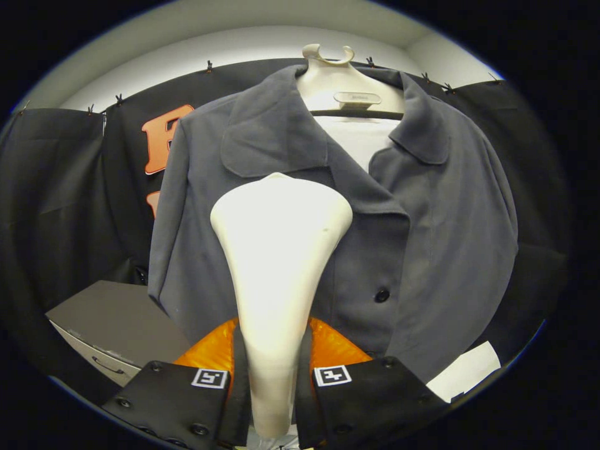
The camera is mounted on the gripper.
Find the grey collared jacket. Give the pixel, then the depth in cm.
(430, 230), 17.3 centimetres
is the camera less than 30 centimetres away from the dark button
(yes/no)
Yes.
